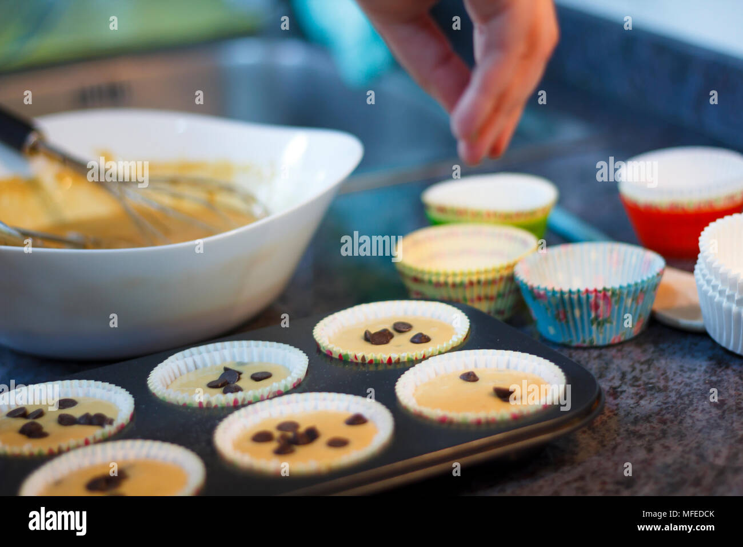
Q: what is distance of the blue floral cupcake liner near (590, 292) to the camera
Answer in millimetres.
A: approximately 572 mm
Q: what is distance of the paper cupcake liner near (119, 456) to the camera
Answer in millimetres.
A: approximately 502 mm
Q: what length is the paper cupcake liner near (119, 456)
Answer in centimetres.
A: approximately 7.0 cm
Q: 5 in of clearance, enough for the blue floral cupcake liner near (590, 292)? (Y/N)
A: Y
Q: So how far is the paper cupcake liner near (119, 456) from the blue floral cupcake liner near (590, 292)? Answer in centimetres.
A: approximately 22.1 cm
